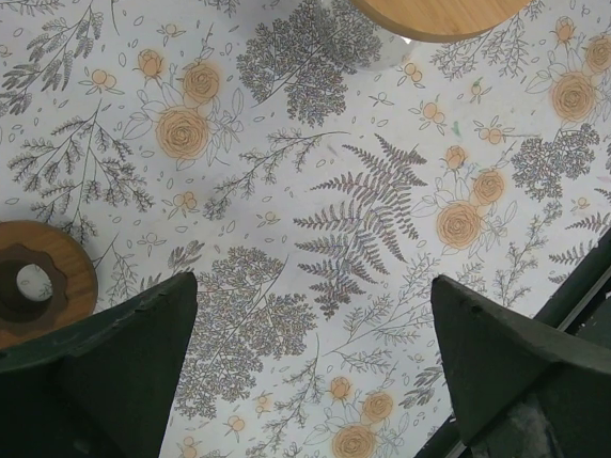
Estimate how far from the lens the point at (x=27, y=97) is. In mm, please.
About 310 millimeters

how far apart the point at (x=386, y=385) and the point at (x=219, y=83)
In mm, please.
About 288 millimeters

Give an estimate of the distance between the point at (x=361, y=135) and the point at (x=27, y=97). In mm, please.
About 252 millimeters

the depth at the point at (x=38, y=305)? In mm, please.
About 320 millimeters

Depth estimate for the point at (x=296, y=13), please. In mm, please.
About 319 millimeters

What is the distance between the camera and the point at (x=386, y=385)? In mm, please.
About 364 millimeters

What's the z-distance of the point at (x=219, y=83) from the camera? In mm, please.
About 321 millimeters

